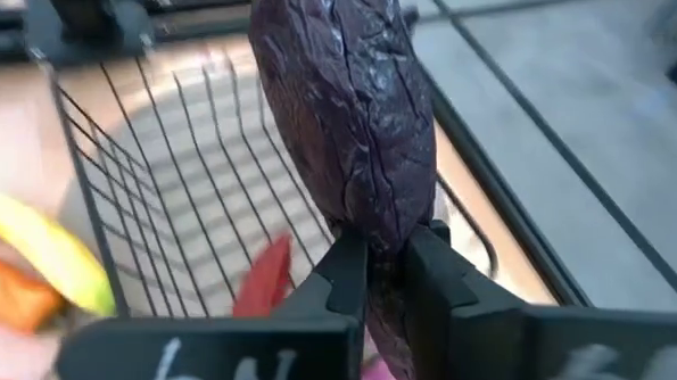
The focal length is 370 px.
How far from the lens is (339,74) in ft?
0.277

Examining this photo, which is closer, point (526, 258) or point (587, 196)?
point (526, 258)

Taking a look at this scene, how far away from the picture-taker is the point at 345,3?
0.083m

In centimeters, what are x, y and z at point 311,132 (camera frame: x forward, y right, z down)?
(9.3, -0.7, -1.5)

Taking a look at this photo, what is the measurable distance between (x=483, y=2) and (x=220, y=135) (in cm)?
255.2

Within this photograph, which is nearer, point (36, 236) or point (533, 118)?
point (36, 236)

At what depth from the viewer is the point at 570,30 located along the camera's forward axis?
2412 millimetres

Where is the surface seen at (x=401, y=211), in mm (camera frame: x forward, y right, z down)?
(90, 15, 5)

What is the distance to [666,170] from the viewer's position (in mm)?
1883

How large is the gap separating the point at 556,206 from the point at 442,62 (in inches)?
37.75

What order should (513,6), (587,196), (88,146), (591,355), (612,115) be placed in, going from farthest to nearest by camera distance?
(513,6) > (612,115) > (587,196) > (88,146) > (591,355)

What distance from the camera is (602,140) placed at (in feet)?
6.293

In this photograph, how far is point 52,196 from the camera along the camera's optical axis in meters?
0.340

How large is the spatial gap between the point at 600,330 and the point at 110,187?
38.8cm

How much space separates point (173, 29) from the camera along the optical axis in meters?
0.474

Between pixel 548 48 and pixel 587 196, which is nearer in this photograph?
pixel 587 196

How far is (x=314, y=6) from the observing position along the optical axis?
8.3 cm

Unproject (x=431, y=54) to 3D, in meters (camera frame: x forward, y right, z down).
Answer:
(2.034, 0.520, -0.758)

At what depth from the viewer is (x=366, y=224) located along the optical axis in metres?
0.091

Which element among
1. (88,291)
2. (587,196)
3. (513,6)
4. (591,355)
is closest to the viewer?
(591,355)

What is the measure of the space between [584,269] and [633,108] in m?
1.213

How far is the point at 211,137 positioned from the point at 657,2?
12.442 ft

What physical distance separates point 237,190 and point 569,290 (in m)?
0.348
